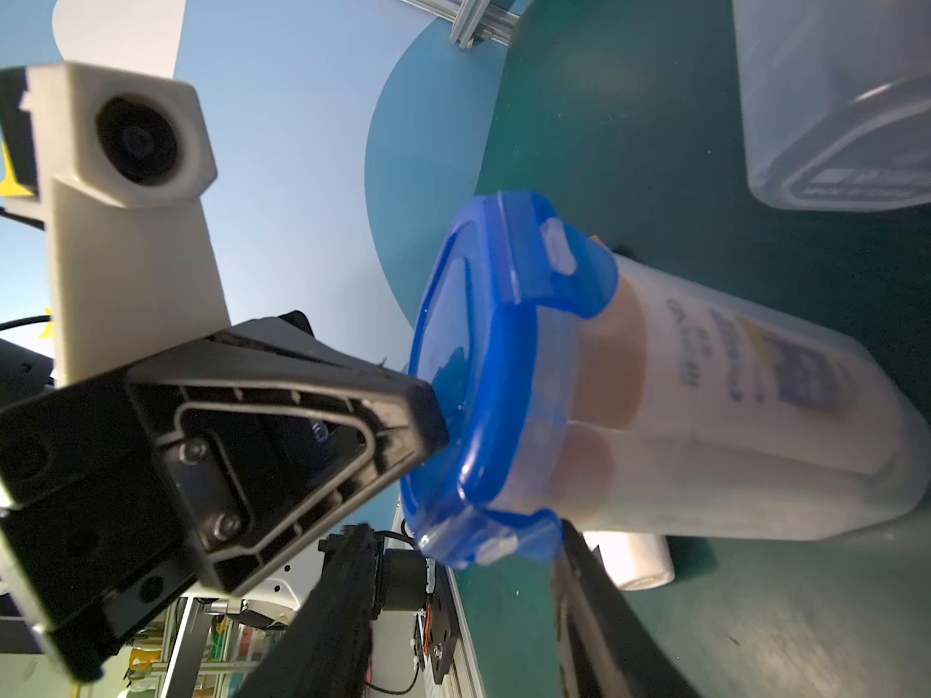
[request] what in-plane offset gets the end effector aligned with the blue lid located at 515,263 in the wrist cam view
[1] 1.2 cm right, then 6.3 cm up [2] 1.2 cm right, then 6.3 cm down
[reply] [1] 1.2 cm right, then 6.3 cm up
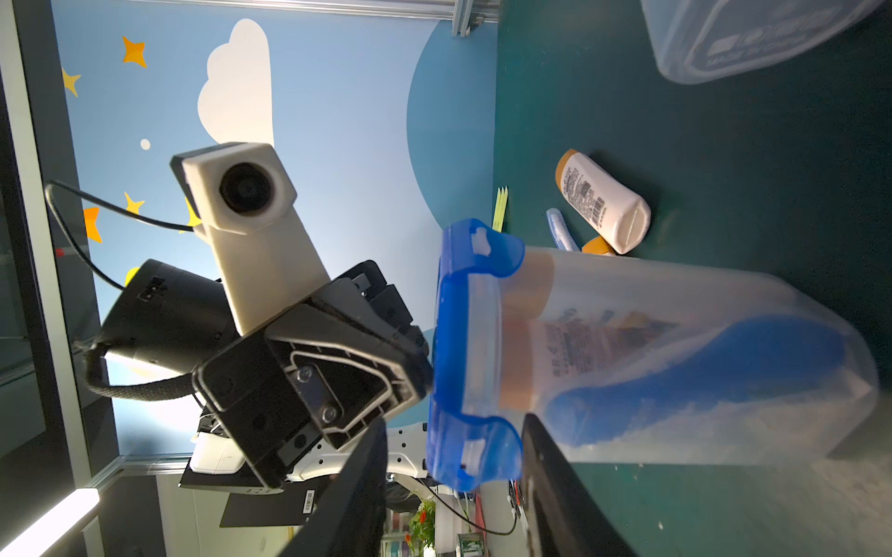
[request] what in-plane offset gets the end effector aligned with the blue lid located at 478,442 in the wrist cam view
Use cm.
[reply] 0.9 cm right, then 0.1 cm down
